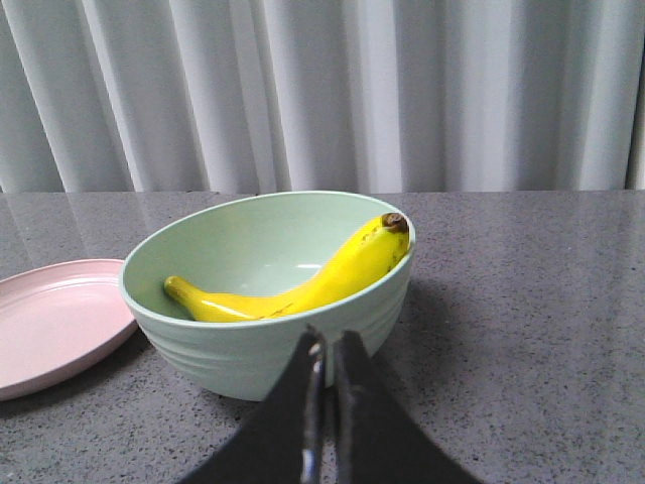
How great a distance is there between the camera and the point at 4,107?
849 millimetres

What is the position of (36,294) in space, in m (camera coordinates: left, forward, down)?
(0.292, 0.501, 0.064)

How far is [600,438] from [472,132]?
0.444 meters

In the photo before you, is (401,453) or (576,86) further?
(576,86)

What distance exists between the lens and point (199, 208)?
2.353 feet

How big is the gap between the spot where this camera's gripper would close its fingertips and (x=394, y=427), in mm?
44

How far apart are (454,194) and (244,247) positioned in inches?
13.34

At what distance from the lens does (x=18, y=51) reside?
0.775m

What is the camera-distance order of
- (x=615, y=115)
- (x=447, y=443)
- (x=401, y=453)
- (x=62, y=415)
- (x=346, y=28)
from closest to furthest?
(x=401, y=453), (x=447, y=443), (x=62, y=415), (x=615, y=115), (x=346, y=28)

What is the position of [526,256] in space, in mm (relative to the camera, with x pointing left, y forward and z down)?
(-193, 479, 24)

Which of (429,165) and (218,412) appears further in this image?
(429,165)

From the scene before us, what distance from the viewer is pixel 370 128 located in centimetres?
68.1

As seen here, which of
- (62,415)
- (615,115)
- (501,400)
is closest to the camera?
(501,400)

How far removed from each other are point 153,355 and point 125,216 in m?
0.376

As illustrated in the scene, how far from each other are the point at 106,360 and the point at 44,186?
64.4 cm

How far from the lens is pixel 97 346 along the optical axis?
370 millimetres

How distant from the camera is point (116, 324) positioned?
434 mm

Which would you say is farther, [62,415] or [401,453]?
[62,415]

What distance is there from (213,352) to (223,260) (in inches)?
6.15

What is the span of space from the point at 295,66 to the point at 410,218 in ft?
0.843

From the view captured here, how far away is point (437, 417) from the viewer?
1.002ft

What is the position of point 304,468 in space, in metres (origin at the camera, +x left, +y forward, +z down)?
(0.003, 0.065, 0.031)

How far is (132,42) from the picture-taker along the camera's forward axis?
721mm

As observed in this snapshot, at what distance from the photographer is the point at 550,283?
0.429 meters

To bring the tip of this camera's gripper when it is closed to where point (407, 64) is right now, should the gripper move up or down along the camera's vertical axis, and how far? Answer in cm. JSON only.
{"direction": "up", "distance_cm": 24.2}

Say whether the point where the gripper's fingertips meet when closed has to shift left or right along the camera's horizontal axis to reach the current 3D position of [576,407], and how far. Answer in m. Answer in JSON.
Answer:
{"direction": "right", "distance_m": 0.151}

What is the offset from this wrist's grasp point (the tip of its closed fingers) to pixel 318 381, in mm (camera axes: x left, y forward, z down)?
(2, -28, -5)
